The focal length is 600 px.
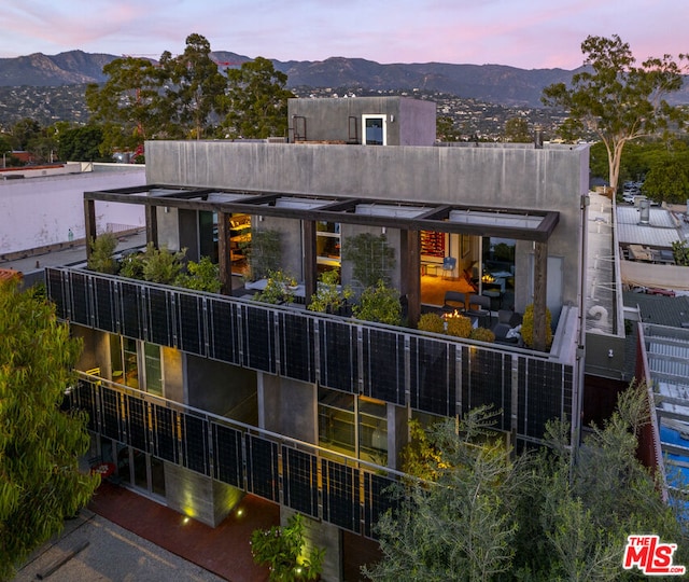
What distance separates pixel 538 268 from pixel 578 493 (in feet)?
12.7

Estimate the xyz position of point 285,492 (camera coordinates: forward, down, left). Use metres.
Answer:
(12.03, 4.04, 1.18)

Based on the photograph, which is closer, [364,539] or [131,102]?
[364,539]

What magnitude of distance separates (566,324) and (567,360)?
1593mm

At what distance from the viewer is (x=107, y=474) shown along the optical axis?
16891 millimetres

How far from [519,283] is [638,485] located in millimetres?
5886

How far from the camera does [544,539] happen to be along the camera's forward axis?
22.7 ft

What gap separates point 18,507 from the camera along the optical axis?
951cm

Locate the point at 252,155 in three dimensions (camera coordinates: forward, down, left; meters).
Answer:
(14.70, -3.32, 2.26)

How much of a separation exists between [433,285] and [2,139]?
66.4 m

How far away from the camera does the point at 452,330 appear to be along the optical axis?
10.5 metres

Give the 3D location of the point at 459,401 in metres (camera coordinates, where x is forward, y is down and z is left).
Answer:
(10.06, 1.86, -1.93)

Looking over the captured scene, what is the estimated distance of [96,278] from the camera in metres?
14.0

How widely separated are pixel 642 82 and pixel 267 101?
29201 mm

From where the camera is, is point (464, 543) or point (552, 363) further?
point (552, 363)

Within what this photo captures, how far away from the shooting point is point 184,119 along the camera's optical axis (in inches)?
2196

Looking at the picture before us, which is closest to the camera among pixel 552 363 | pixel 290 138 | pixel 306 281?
pixel 552 363

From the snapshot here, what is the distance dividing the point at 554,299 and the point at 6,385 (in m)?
9.65

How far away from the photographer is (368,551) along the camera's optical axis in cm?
1286

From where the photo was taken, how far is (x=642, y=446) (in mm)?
12812

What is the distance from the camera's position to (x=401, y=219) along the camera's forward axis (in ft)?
35.4

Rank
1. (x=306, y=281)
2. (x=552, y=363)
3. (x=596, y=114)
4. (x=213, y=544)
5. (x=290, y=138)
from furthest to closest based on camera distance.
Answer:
(x=596, y=114) → (x=290, y=138) → (x=213, y=544) → (x=306, y=281) → (x=552, y=363)
